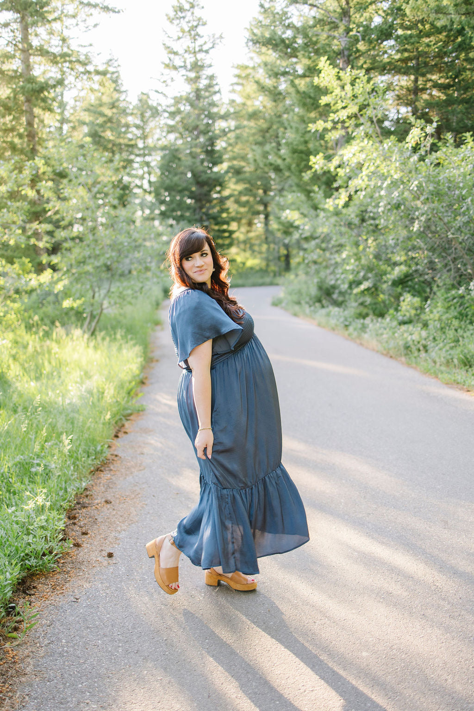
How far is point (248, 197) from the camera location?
43281 millimetres

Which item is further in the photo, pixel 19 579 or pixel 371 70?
pixel 371 70

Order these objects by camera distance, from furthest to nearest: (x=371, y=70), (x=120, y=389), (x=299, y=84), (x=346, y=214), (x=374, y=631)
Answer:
(x=299, y=84)
(x=371, y=70)
(x=346, y=214)
(x=120, y=389)
(x=374, y=631)

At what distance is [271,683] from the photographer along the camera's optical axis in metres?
2.16

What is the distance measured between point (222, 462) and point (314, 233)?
437 inches

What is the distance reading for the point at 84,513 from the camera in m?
3.75

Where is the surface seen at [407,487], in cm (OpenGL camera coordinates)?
(136, -105, -396)

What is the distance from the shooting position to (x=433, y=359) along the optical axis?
755 centimetres

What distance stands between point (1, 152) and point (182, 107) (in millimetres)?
25531

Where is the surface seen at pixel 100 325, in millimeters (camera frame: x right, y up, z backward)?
(-3128, 696, -11352)

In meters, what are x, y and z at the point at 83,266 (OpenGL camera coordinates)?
(-2.99, 1.73, -9.66)

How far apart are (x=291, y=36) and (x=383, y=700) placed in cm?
1787

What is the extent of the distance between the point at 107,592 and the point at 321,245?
12098 millimetres

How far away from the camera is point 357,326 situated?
11.0 metres

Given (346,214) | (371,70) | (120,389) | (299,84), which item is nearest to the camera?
(120,389)

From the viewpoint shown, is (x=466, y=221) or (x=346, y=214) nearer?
(x=466, y=221)

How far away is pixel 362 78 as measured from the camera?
26.0 feet

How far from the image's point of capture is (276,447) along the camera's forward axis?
8.90ft

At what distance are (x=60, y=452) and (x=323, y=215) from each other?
348 inches

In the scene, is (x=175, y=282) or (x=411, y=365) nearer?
(x=175, y=282)

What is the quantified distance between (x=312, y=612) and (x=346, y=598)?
0.22 m

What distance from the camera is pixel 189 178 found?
36.7m

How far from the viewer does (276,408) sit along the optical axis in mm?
2711
